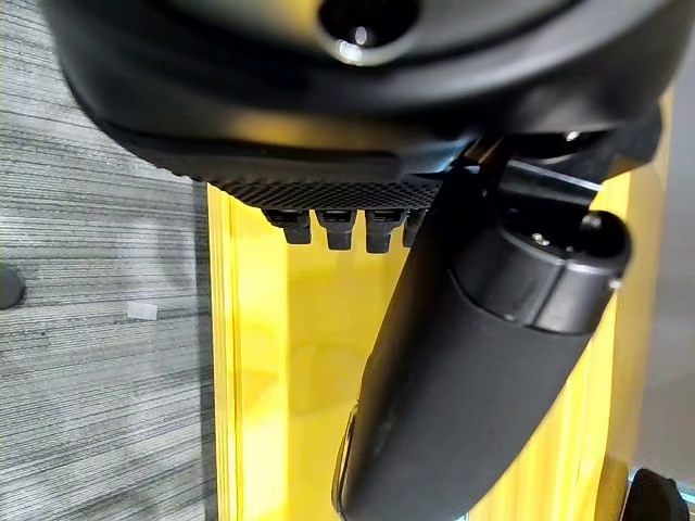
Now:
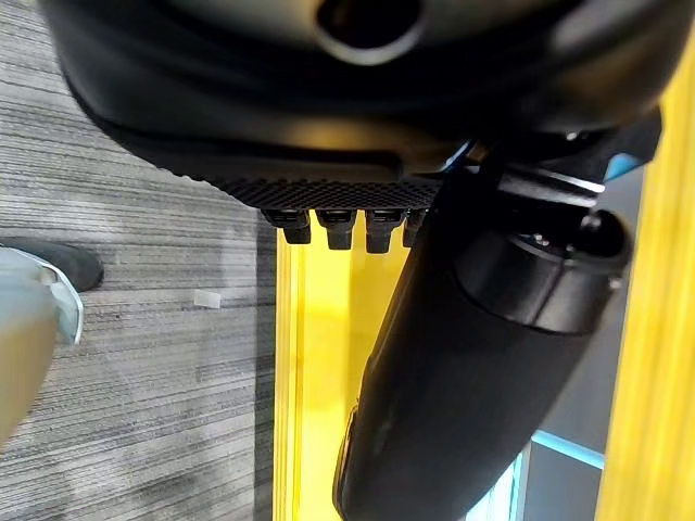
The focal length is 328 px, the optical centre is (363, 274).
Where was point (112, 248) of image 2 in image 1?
[34, 262]
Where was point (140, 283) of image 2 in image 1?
[67, 298]
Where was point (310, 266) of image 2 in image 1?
[243, 273]
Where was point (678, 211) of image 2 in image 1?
hidden
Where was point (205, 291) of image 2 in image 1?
[140, 303]
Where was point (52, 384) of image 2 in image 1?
out of view
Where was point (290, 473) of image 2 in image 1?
[232, 480]
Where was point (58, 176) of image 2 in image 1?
out of view
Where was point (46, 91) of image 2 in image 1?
out of view
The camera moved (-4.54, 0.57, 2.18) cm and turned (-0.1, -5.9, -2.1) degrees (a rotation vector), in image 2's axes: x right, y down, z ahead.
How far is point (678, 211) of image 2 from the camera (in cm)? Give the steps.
Same point in image 1: hidden, so can't triangulate
Depth by eye ≈ 15.9 cm
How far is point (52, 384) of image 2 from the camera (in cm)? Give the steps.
Same point in image 1: out of view, so can't triangulate
Depth by eye ≈ 45.9 cm
